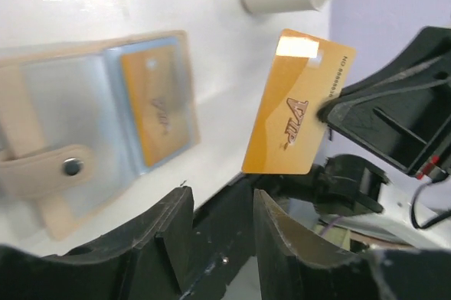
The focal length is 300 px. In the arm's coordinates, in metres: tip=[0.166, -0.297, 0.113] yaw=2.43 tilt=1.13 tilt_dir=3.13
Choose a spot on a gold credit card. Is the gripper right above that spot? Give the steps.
Gold credit card: pixel (312, 65)
Spot straight below the gripper: (98, 162)
Offset right in the image ≈ 0.058 m
Offset up in the image ≈ 0.062 m
Image right, in the arm's axes = (cos(yaw), sin(yaw)) = (cos(2.43), sin(2.43)) = (-0.757, 0.653)
Image up, in the arm's axes = (-sin(yaw), cos(yaw)) = (-0.653, -0.757)
Move = offset right × image right + offset up × image up = 0.058 × (-0.757, 0.653) + 0.062 × (-0.653, -0.757) = (-0.084, -0.009) m
Goal = tip + move = (0.166, -0.297) + (-0.084, -0.009) = (0.082, -0.306) m
Length of the move = √((-0.084)² + (-0.009)²) = 0.084 m
Lined up (within 0.02 m)? 0.084 ≥ 0.02, so no
